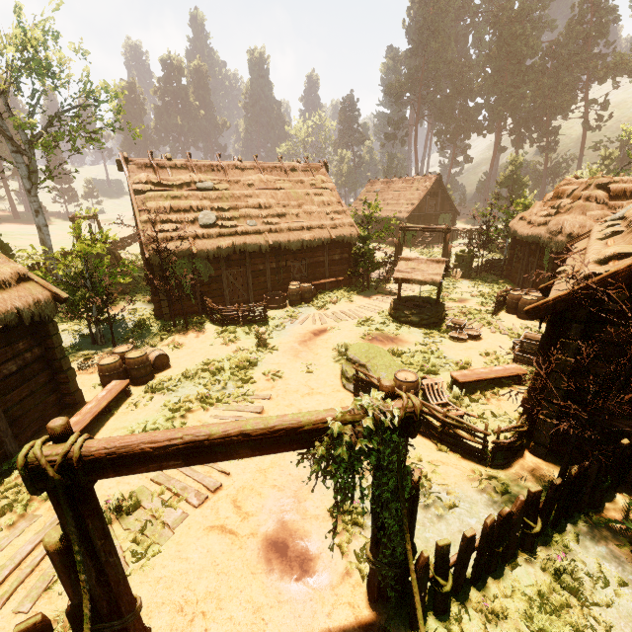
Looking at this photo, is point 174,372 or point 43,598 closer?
point 43,598

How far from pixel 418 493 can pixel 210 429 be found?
277 centimetres

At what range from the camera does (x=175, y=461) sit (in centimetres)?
311

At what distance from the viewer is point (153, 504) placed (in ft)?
21.1

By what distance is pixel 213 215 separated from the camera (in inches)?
659

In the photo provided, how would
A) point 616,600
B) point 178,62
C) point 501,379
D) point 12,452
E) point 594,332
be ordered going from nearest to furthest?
point 616,600
point 594,332
point 12,452
point 501,379
point 178,62

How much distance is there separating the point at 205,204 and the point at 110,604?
54.3 ft

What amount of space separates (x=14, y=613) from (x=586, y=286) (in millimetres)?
10940

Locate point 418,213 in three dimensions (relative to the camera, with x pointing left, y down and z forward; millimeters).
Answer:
(-11846, -11846, 36625)

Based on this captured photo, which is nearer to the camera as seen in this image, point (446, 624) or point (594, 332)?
point (446, 624)

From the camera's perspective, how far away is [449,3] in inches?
2087

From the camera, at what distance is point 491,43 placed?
55656mm

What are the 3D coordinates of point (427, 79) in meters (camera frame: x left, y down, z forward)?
(-20.59, -43.83, 58.56)

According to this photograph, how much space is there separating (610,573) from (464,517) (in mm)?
2156

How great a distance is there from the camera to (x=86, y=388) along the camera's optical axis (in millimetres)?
10422

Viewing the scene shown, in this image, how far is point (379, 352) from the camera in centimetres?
1059

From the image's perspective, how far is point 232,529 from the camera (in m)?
6.00

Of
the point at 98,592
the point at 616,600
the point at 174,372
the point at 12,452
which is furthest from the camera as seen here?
the point at 174,372

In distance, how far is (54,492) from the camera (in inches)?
123

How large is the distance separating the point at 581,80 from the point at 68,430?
75.5 metres

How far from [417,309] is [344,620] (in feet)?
37.9

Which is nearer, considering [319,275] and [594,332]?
[594,332]

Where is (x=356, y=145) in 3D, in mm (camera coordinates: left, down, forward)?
(-9532, -39621, 73500)
